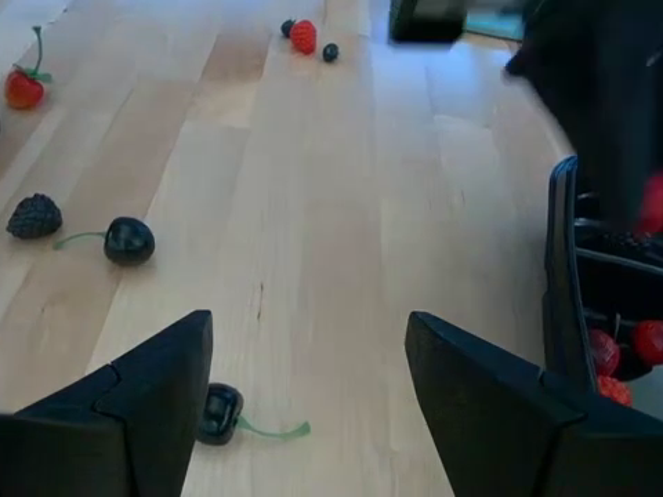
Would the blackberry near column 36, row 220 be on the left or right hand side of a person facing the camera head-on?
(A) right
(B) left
(A)
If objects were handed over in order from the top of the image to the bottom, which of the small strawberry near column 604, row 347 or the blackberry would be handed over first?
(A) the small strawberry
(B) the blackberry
(B)
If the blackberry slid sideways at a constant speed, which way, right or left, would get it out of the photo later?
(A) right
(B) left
(A)
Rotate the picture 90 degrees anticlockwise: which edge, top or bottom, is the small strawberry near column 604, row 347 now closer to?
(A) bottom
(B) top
(B)
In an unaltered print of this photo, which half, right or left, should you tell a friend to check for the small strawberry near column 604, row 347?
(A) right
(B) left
(A)
